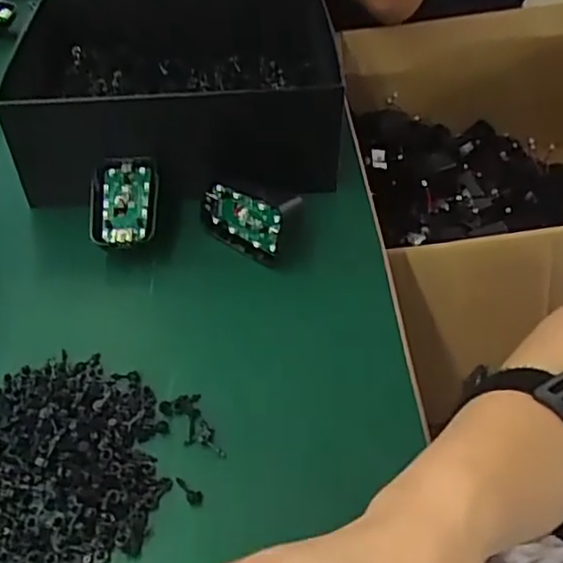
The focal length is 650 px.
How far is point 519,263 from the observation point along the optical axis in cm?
57.1

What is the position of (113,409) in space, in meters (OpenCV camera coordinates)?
(-0.091, 0.069, 0.347)

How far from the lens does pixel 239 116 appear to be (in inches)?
17.07

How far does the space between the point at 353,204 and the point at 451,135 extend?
46.3 centimetres

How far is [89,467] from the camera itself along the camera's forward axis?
31.9 centimetres

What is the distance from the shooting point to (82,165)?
448 millimetres

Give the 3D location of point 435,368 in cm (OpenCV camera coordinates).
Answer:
(14.1, 8.0, 60.7)

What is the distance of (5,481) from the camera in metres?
0.32

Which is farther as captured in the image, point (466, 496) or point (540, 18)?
point (540, 18)

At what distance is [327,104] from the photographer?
43.3 cm

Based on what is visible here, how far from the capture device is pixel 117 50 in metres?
0.56

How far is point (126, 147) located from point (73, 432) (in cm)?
20.2

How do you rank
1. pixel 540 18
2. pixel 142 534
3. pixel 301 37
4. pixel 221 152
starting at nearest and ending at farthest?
pixel 142 534, pixel 221 152, pixel 301 37, pixel 540 18

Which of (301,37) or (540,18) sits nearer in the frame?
(301,37)

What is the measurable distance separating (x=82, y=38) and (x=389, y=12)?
16.29 inches

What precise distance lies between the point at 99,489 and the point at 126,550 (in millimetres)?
31

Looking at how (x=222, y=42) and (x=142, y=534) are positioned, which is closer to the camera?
(x=142, y=534)

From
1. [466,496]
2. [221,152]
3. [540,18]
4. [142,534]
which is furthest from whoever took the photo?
[540,18]

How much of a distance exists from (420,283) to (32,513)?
375mm

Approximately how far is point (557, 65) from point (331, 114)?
1.876ft

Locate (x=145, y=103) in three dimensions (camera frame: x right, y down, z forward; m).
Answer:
(-0.088, -0.115, 0.419)

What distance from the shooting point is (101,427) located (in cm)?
33.9

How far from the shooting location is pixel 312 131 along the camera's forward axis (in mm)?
449
